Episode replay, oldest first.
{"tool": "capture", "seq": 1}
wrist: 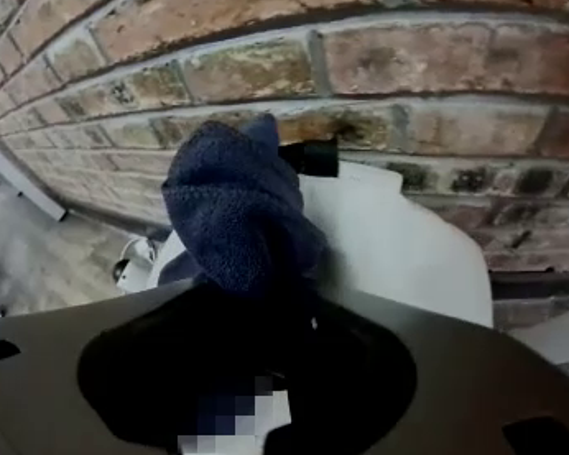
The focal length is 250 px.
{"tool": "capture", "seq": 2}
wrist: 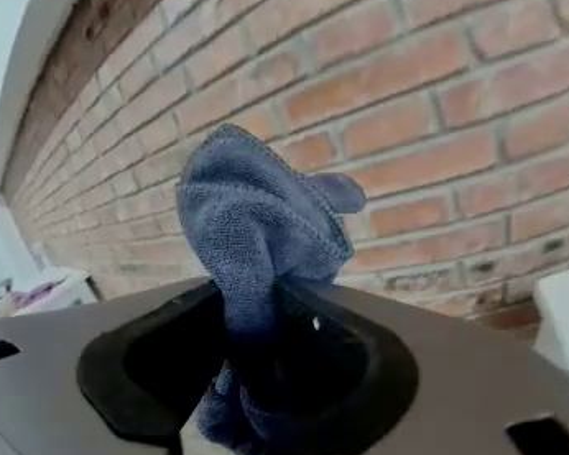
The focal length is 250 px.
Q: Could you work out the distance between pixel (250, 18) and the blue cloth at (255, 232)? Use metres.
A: 0.303
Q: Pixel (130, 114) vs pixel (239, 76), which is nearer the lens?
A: pixel (239, 76)
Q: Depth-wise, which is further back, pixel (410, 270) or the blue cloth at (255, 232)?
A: pixel (410, 270)
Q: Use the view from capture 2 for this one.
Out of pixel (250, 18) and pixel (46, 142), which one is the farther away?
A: pixel (46, 142)
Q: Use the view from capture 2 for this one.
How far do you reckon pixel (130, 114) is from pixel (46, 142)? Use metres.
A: 0.552
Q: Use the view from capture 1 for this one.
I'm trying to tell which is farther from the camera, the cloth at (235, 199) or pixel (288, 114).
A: pixel (288, 114)
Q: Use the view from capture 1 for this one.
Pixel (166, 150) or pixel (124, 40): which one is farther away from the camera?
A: pixel (166, 150)
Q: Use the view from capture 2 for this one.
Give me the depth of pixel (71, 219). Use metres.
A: 0.744
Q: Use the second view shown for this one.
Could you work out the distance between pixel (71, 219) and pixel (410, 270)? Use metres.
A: 1.043
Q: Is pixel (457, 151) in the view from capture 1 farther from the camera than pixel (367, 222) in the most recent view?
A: no
